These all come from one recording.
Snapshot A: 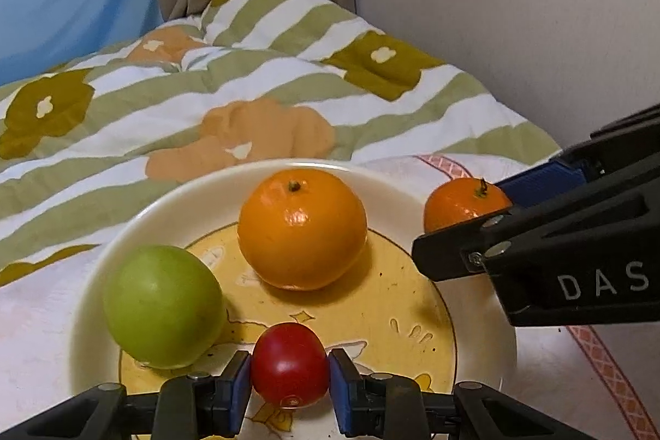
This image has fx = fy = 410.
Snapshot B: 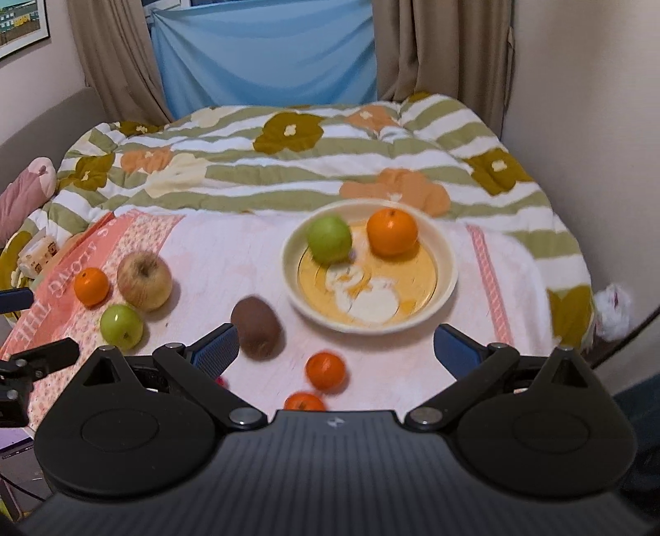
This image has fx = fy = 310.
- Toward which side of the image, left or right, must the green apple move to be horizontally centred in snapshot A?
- right
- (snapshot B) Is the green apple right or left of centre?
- left
